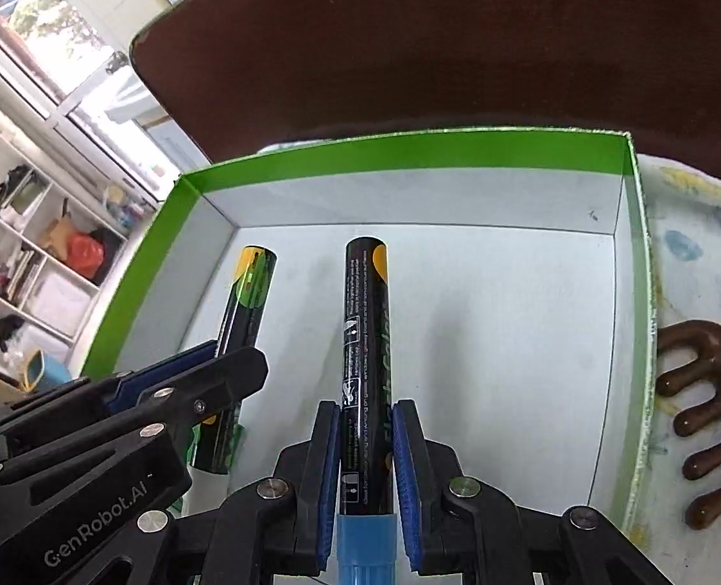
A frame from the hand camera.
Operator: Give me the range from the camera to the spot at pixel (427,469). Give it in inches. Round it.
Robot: 3 inches
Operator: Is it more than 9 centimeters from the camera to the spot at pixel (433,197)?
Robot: yes
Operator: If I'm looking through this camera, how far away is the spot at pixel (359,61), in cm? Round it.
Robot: 19 centimeters
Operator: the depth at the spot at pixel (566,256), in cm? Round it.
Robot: 18 centimeters
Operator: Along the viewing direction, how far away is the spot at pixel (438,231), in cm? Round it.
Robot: 22 centimeters
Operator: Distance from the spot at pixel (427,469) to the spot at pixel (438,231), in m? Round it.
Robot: 0.16 meters
